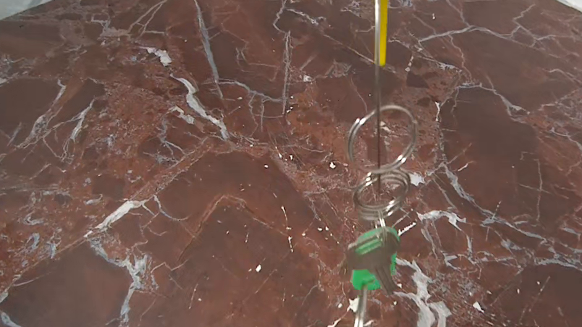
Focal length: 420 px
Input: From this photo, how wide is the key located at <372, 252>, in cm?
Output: ~3.8 centimetres.
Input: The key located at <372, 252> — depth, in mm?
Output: ~348 millimetres.
